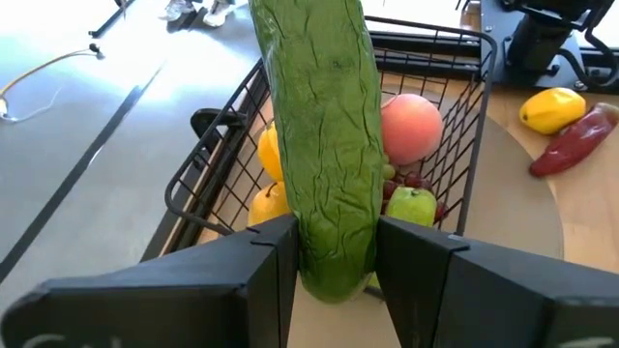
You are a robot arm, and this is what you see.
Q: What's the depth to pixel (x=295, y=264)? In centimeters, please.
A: Approximately 9.8 centimeters.
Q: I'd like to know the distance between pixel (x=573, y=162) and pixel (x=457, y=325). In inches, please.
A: Approximately 15.5 inches.
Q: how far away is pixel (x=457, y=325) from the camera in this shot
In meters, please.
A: Approximately 0.064 meters.
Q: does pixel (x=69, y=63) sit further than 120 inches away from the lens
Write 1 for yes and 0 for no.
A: 0
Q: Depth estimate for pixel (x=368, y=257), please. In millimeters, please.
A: Approximately 107 millimeters.
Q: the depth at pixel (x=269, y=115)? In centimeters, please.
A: Approximately 46.1 centimeters.
